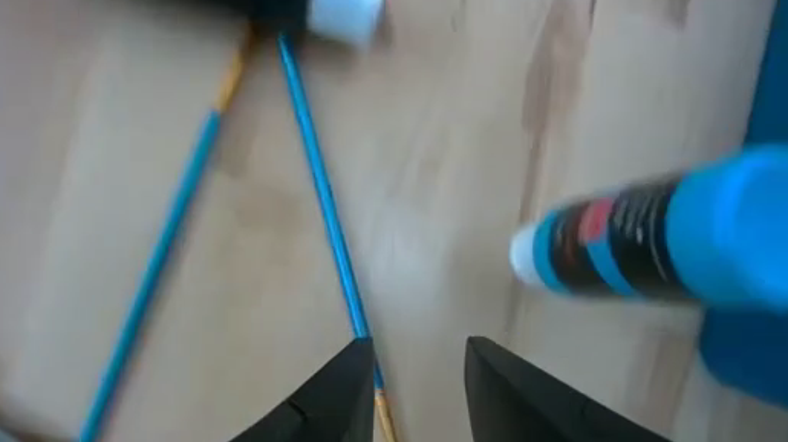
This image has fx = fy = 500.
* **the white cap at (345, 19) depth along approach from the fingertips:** 0.079 m
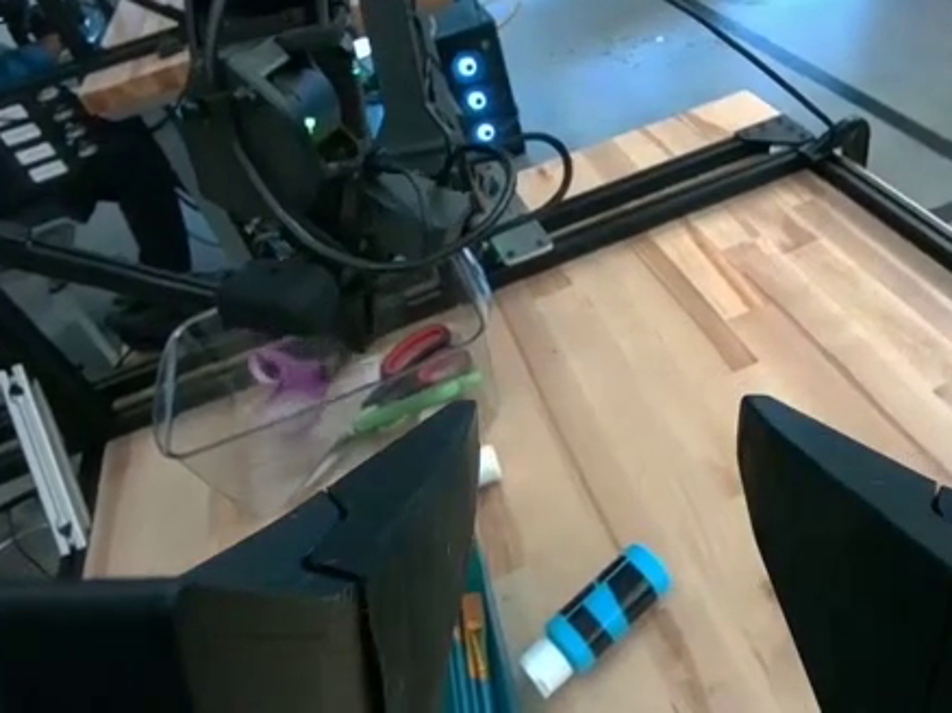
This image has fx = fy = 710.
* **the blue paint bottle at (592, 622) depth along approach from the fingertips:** 0.218 m
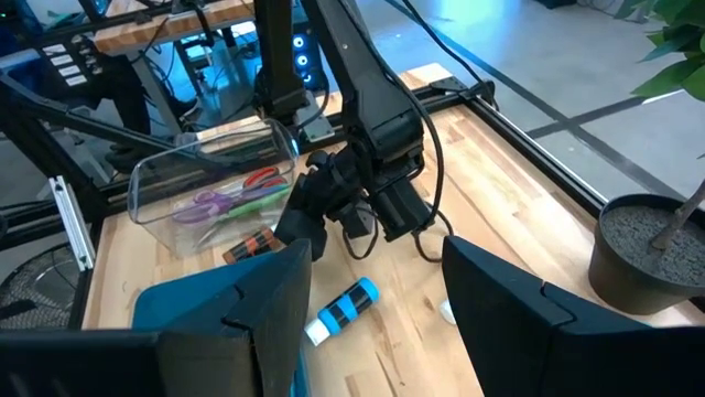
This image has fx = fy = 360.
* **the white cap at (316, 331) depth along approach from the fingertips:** 0.241 m
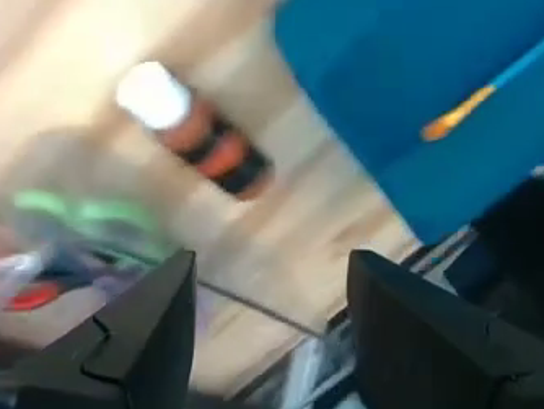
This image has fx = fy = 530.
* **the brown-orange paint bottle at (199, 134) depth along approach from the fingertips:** 0.163 m
